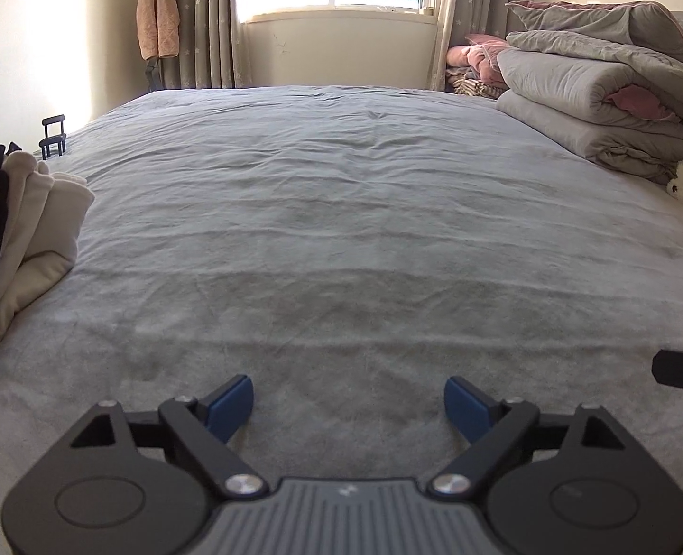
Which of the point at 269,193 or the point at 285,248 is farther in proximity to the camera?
the point at 269,193

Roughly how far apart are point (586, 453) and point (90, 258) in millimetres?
332

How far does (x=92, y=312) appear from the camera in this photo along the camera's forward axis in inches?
7.58

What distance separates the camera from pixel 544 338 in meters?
0.185

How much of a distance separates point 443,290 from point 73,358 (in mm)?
232

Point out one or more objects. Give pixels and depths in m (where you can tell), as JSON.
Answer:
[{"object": "small black stand", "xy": [54, 136]}, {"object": "folded quilt", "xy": [604, 106], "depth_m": 0.526}, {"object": "clothes", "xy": [30, 229]}, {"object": "grey bed", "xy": [352, 229], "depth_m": 0.282}]

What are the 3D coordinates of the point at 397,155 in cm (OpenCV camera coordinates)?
(7.6, -16.7, 46.2)

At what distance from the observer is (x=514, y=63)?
2.754ft

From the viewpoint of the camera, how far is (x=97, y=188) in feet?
1.247

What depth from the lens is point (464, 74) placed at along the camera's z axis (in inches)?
69.13

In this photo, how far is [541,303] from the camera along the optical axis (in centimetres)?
21.0

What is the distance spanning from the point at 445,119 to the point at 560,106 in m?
0.292

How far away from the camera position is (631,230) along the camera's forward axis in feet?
1.080

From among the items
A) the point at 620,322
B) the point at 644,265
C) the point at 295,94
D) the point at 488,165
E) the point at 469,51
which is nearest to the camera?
the point at 620,322

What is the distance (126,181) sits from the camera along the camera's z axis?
39.2cm

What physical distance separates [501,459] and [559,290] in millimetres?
201

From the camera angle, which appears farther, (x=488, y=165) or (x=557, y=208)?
(x=488, y=165)

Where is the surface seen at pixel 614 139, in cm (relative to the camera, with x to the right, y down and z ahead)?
(58.0, -30.6, 54.7)
